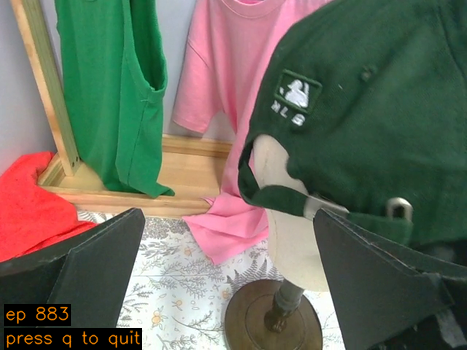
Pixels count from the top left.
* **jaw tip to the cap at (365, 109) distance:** 8 centimeters.
